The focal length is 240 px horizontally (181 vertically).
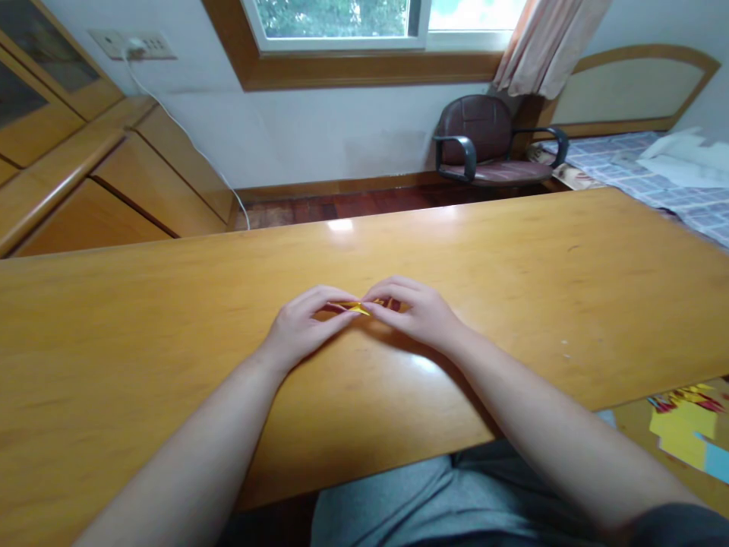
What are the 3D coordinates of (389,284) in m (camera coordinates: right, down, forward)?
(0.031, 0.017, 0.284)

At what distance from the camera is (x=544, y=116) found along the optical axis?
4.004 ft

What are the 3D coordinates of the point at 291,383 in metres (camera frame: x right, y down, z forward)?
(-0.090, 0.183, 0.308)

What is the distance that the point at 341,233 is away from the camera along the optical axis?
48.0cm

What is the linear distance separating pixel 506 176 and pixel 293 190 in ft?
4.384

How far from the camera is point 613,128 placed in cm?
138.5

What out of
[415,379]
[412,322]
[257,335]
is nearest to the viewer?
[412,322]

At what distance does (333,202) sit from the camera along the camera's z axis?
5.646 feet

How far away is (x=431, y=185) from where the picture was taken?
169.1cm

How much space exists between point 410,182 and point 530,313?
1641 millimetres

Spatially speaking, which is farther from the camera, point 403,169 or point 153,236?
point 403,169

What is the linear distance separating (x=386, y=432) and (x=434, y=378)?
0.298 feet

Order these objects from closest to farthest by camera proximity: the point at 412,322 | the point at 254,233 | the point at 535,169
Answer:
1. the point at 412,322
2. the point at 254,233
3. the point at 535,169

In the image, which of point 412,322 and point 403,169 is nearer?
point 412,322

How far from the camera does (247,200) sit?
1.730 m

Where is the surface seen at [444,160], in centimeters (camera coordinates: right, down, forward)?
(46.5, -86.6, 133.0)

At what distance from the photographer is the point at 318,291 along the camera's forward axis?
282 millimetres

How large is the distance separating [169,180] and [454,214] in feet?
3.896

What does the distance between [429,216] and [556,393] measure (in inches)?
16.99

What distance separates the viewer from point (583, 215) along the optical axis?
467mm

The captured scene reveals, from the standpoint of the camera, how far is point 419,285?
0.284 m

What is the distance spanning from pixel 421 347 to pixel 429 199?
1.696 meters

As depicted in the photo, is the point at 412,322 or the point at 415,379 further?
the point at 415,379
